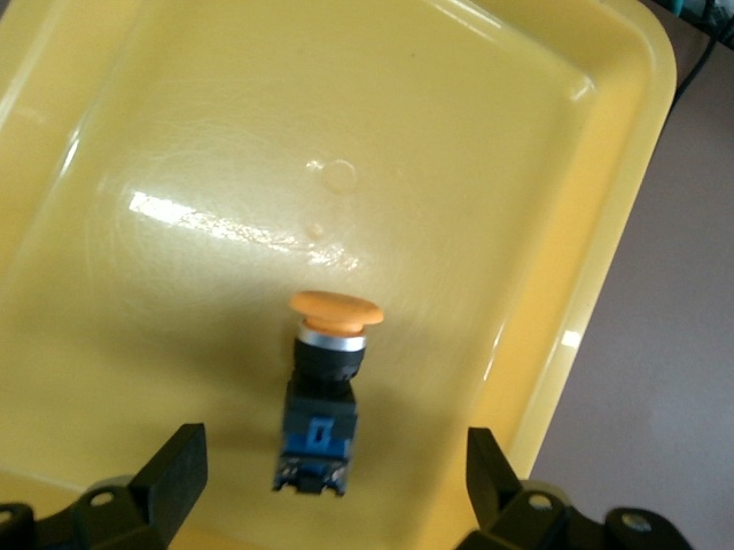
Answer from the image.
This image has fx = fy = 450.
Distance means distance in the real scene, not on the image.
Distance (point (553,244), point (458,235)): 5 centimeters.
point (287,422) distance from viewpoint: 17 centimeters.
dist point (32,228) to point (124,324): 5 centimeters.
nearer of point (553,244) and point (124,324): Point (124,324).
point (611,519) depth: 10 centimeters.
